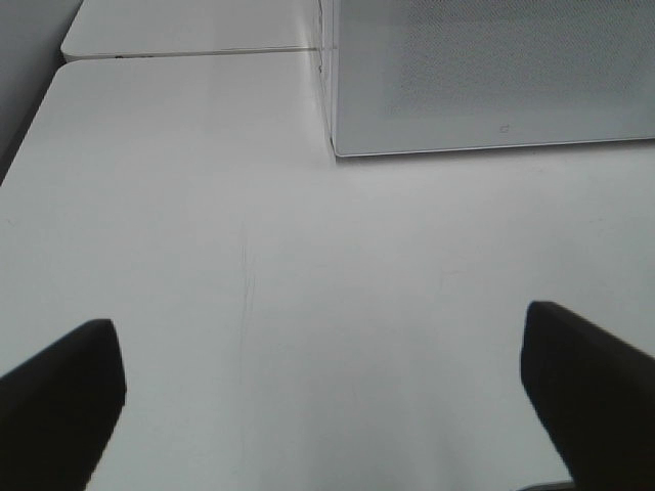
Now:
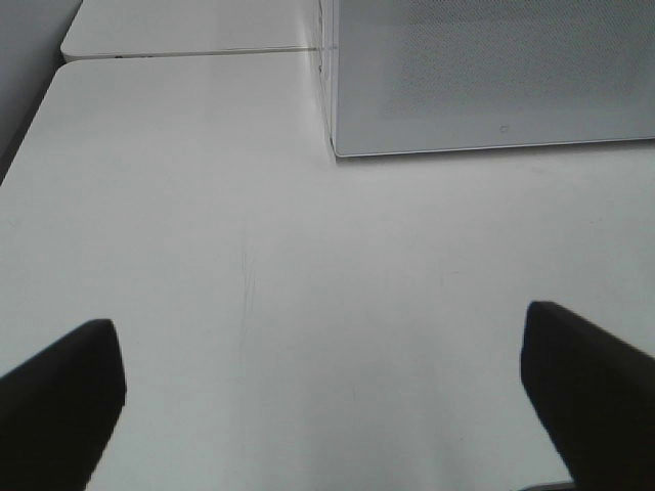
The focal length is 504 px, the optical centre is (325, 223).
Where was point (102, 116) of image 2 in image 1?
[102, 116]
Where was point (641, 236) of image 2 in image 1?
[640, 236]
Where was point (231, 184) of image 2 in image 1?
[231, 184]
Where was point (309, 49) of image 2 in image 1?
[309, 49]
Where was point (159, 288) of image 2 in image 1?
[159, 289]
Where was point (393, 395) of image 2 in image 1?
[393, 395]
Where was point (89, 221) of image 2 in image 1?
[89, 221]
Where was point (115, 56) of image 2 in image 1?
[114, 56]
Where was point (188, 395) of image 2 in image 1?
[189, 395]
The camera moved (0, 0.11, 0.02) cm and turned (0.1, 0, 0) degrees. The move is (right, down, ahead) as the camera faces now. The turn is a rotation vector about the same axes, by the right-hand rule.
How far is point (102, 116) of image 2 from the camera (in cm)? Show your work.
Same point in image 1: (102, 116)
Lens distortion: small
Without the rotation = (102, 116) rotated by (-0.1, 0, 0) degrees = (102, 117)
Parallax in y = 117 - 116 = 1 px, too small to triangulate
Depth by eye ≈ 60.2 cm
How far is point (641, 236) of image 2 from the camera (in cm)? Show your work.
Same point in image 1: (640, 236)
Lens distortion: small
Without the rotation = (640, 236) rotated by (-0.1, 0, 0) degrees = (640, 237)
Parallax in x = 640 - 641 = -1 px, too small to triangulate
Depth by eye ≈ 46.0 cm
